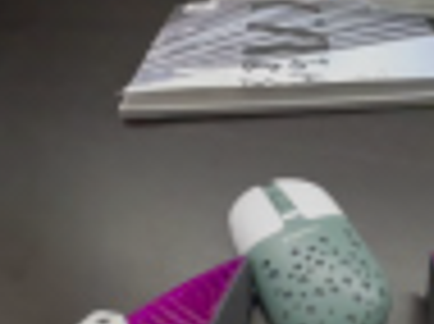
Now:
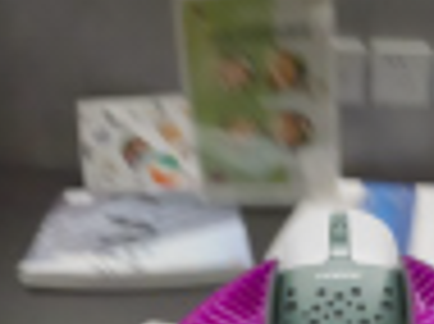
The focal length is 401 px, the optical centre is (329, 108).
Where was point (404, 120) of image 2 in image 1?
out of view
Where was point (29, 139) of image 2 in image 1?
out of view
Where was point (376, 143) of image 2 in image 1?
out of view
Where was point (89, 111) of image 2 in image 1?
out of view
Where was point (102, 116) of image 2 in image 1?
out of view
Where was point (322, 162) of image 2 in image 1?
out of view
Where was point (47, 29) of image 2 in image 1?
out of view
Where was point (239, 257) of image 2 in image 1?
out of view
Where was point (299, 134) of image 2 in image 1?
out of view
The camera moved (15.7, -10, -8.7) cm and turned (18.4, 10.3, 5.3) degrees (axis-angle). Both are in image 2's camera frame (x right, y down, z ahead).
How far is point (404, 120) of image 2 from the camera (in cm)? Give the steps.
In image 1: out of view, so can't triangulate
Depth by eye ≈ 62.5 cm
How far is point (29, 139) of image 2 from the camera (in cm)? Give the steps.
In image 1: out of view, so can't triangulate
Depth by eye ≈ 64.3 cm
